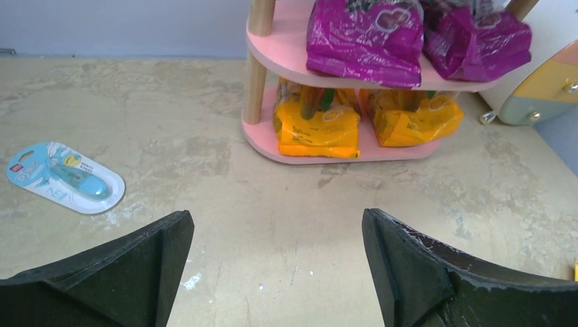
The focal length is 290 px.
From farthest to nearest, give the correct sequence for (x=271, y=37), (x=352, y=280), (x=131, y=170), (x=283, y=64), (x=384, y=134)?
(x=384, y=134) > (x=131, y=170) > (x=352, y=280) > (x=271, y=37) > (x=283, y=64)

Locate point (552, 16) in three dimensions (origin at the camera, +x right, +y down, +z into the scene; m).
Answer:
(0.466, -0.270, 0.523)

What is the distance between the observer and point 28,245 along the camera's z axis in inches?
14.14

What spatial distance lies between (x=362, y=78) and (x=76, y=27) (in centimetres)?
55.8

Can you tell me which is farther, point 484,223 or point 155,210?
point 484,223

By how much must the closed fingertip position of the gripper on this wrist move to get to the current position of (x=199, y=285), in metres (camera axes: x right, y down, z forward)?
(-0.111, 0.125, 0.219)

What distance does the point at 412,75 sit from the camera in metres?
0.322

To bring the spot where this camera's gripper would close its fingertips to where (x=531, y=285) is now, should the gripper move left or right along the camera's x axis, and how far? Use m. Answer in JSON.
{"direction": "right", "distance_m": 0.047}

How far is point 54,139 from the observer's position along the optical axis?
17.63 inches

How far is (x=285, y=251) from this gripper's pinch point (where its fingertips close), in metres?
0.280

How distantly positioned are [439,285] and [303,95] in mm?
415

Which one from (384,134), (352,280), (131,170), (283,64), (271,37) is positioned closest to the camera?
(283,64)

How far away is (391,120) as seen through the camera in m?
0.478

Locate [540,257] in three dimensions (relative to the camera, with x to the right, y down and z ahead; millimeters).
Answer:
(410, 151, 481)

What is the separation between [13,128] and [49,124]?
46mm

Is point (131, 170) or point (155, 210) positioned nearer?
point (155, 210)

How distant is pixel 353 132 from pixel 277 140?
120mm

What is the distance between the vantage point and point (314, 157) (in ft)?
1.562

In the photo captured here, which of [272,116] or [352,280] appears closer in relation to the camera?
[352,280]

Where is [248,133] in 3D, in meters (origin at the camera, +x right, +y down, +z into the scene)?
(-0.074, -0.054, 0.485)

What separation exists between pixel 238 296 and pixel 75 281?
1.081ft

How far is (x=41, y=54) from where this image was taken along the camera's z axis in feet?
1.850

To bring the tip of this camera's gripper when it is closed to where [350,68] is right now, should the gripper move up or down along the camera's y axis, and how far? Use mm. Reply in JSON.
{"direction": "up", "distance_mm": 132}

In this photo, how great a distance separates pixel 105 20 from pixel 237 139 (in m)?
0.345

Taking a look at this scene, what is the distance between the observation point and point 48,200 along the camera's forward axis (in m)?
0.394

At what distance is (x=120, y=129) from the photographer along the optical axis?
48.0cm

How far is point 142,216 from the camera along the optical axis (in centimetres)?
40.4
